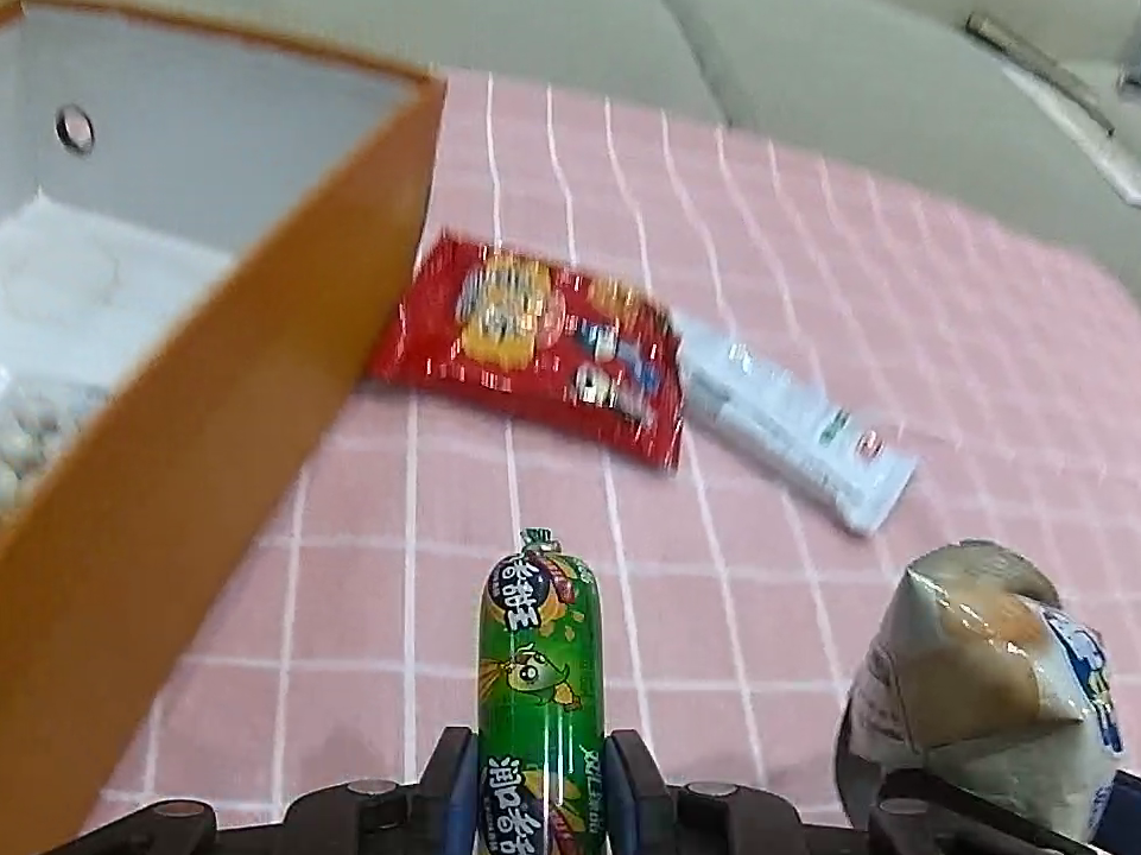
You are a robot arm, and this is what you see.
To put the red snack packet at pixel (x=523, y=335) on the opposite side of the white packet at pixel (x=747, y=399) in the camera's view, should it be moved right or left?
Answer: Right.
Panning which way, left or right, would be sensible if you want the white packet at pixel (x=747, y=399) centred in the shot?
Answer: Right.
